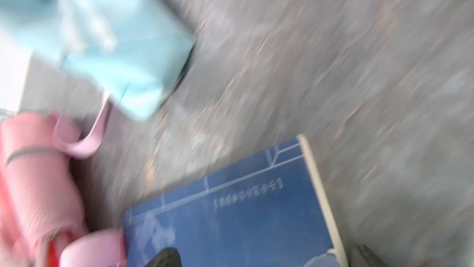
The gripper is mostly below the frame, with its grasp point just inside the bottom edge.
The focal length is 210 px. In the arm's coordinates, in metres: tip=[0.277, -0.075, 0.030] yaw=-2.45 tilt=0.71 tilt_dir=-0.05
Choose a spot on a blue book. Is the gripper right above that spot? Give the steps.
Blue book: pixel (247, 242)
Where the gripper would land: (280, 240)
Offset right in the image ≈ -0.021 m
Offset up in the image ≈ -0.006 m
Image right, in the arm's axes = (cos(yaw), sin(yaw)) = (cos(-2.45), sin(-2.45)) = (-0.770, -0.638)
Image up, in the arm's axes = (-sin(yaw), cos(yaw)) = (0.638, -0.770)
Move = offset right × image right + offset up × image up = -0.021 × (-0.770, -0.638) + (-0.006) × (0.638, -0.770) = (0.012, 0.018) m
Goal = tip + move = (0.277, -0.075) + (0.012, 0.018) = (0.289, -0.057) m
Length of the move = √(0.012² + 0.018²) = 0.022 m
Lined up (within 0.02 m)? 0.022 ≥ 0.02, so no
